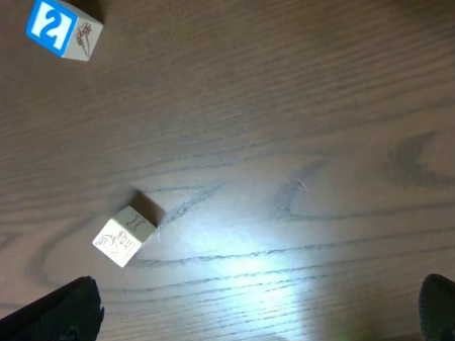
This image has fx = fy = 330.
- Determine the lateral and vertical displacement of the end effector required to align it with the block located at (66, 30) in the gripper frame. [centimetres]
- Shift 12 centimetres left and 7 centimetres up.
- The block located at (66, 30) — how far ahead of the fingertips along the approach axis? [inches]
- Looks like 6 inches.
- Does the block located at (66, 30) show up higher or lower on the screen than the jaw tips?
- The block located at (66, 30) is higher in the picture.
